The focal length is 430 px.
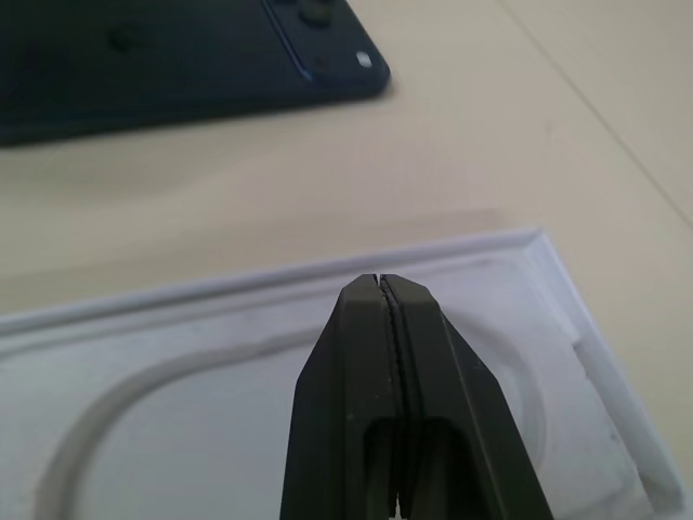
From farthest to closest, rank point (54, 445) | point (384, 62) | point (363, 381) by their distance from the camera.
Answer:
1. point (384, 62)
2. point (54, 445)
3. point (363, 381)

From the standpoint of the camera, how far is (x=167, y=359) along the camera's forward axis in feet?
0.353

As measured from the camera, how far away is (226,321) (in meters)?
0.114

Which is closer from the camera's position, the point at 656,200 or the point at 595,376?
the point at 595,376

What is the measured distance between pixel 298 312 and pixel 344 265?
2.1 cm

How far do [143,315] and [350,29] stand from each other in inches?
6.13

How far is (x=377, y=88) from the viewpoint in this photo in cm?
18.5

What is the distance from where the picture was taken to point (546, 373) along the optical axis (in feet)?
0.411

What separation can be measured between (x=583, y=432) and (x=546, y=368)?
0.062ft

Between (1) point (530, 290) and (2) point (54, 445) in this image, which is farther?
(1) point (530, 290)

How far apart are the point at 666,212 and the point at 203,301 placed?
0.694 feet

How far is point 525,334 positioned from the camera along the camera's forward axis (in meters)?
0.130

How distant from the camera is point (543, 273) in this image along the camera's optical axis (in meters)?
0.143

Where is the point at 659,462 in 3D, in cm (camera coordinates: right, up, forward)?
(8.5, -5.4, 11.2)

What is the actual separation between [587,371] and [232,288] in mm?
108

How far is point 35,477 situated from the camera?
0.093 meters

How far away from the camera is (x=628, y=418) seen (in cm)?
11.8

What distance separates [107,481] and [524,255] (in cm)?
13.9

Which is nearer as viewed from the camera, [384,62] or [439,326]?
[439,326]

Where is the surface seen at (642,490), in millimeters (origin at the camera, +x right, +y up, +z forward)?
(79, -60, 111)

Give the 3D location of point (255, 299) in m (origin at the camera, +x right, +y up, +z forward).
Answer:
(-0.023, -0.011, 0.117)

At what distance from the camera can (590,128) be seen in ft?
0.718

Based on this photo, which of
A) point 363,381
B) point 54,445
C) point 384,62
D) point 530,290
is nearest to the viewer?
point 363,381
